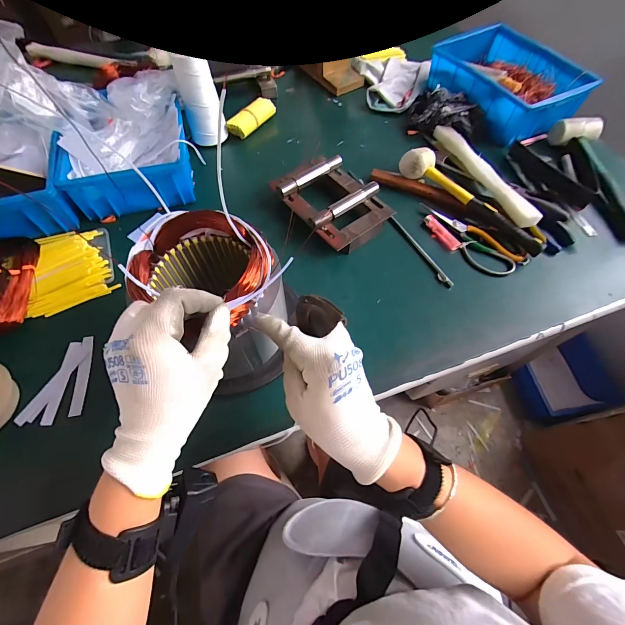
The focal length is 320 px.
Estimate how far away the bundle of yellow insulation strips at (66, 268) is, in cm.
49.8
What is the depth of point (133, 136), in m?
0.525
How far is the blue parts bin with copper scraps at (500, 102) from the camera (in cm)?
68.4
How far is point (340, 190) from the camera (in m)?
0.527
